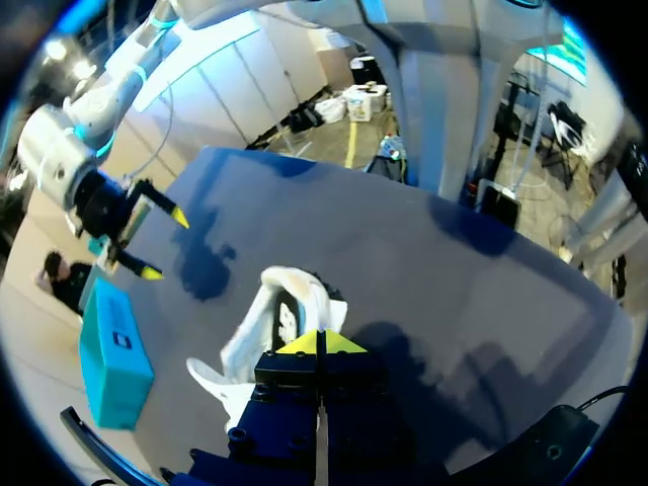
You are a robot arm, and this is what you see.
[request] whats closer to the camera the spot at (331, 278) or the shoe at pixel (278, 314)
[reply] shoe at pixel (278, 314)
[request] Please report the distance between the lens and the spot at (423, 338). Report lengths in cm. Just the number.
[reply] 24
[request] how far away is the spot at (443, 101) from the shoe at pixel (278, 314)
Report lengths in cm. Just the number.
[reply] 58
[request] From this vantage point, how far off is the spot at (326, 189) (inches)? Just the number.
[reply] 16
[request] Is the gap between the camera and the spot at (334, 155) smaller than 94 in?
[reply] Yes.
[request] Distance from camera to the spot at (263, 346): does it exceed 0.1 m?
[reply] Yes.
